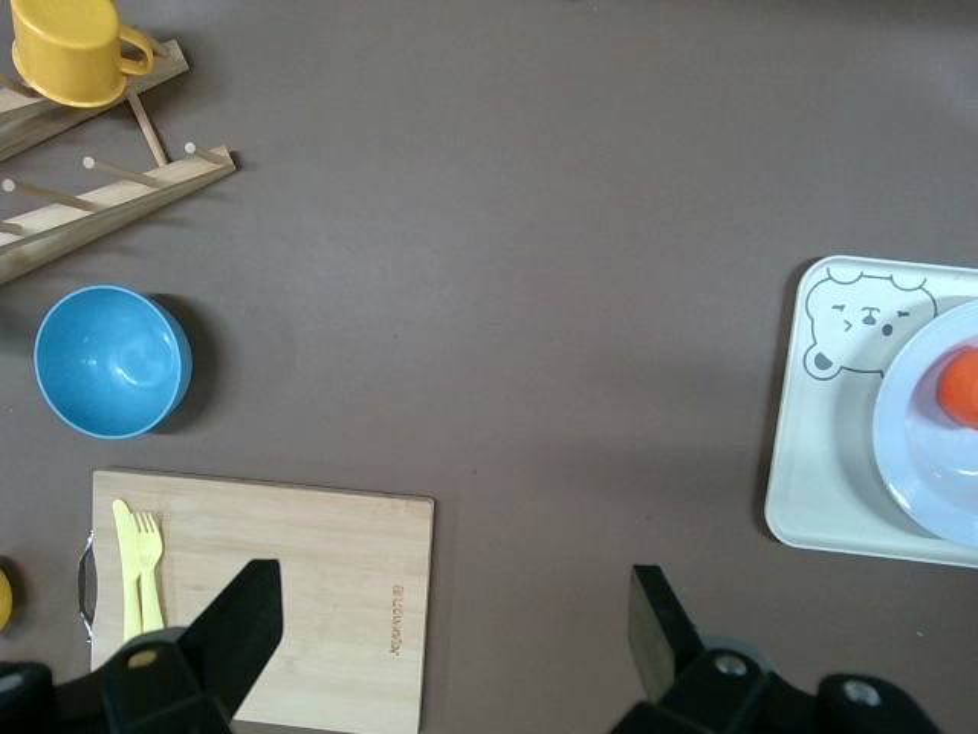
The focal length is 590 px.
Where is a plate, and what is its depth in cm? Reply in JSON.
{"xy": [925, 451], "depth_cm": 53.6}
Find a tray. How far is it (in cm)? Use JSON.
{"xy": [861, 306], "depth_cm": 52.9}
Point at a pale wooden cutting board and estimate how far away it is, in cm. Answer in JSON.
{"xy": [352, 549], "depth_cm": 56.0}
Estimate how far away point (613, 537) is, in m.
0.561
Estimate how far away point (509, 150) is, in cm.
53.8
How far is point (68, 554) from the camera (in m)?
0.590
